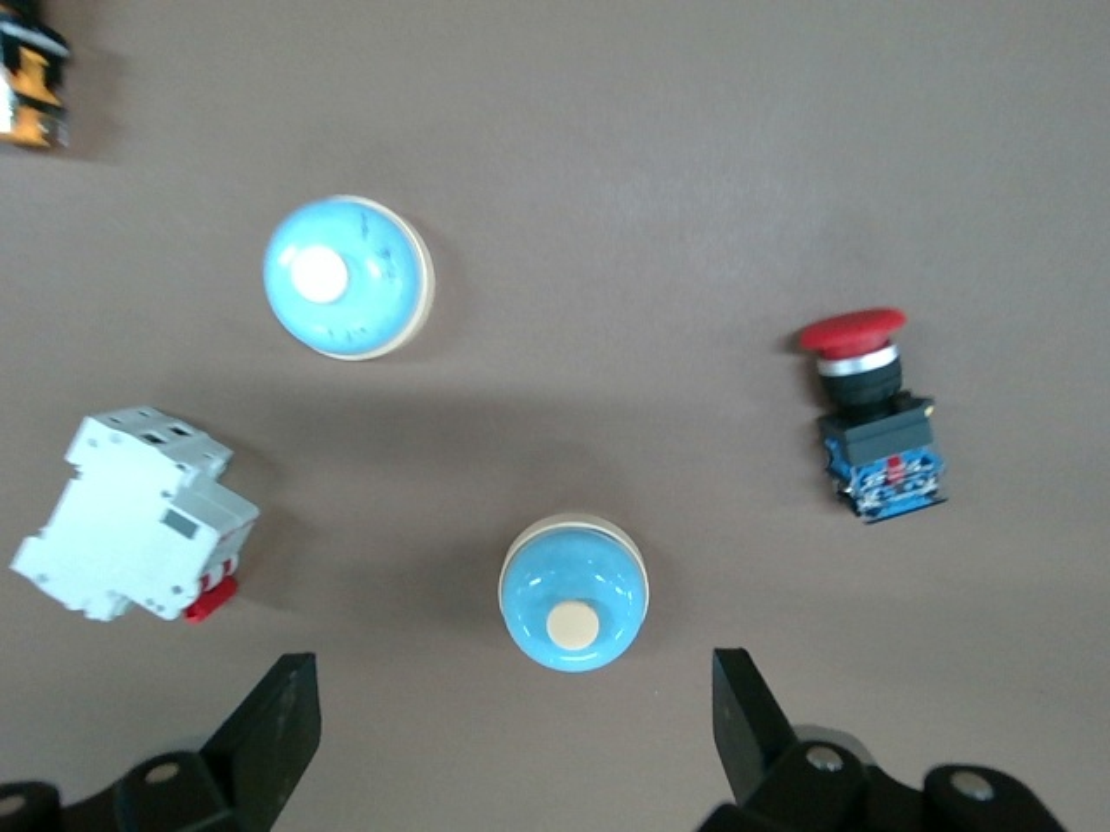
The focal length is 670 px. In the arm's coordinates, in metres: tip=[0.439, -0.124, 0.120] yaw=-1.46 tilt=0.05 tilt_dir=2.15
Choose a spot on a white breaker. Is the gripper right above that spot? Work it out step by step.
White breaker: pixel (144, 529)
Where the gripper would land: (543, 520)
Gap right in the picture ≈ -0.154 m
Gap up in the picture ≈ 0.004 m
Picture right, in the arm's axes = (cos(yaw), sin(yaw)) = (cos(-1.46), sin(-1.46)) = (0.111, -0.994)
Picture up, in the arm's axes = (-sin(yaw), cos(yaw)) = (0.994, 0.111)
Move = gap right × picture right + gap up × picture up = -0.154 × (0.111, -0.994) + 0.004 × (0.994, 0.111) = (-0.013, 0.154) m
Target = tip + move = (0.439, -0.124) + (-0.013, 0.154) = (0.426, 0.030) m
Distance to move = √((-0.013)² + 0.154²) = 0.155 m
Lined up (within 0.02 m)? 0.155 ≥ 0.02, so no
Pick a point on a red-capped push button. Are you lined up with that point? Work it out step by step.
Red-capped push button: pixel (857, 333)
Where the gripper would land: (543, 520)
Gap right in the picture ≈ 0.117 m
Gap up in the picture ≈ 0.078 m
Picture right, in the arm's axes = (cos(yaw), sin(yaw)) = (cos(-1.46), sin(-1.46)) = (0.111, -0.994)
Picture up, in the arm's axes = (-sin(yaw), cos(yaw)) = (0.994, 0.111)
Move = gap right × picture right + gap up × picture up = 0.117 × (0.111, -0.994) + 0.078 × (0.994, 0.111) = (0.091, -0.108) m
Target = tip + move = (0.439, -0.124) + (0.091, -0.108) = (0.530, -0.232) m
Distance to move = √(0.091² + (-0.108)²) = 0.141 m
Lined up (within 0.02 m)? 0.141 ≥ 0.02, so no
